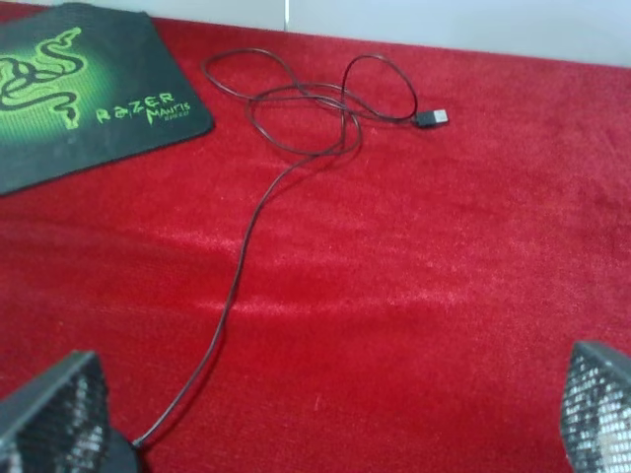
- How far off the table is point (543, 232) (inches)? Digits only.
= 0.0
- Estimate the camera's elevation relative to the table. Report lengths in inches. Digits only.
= 14.8
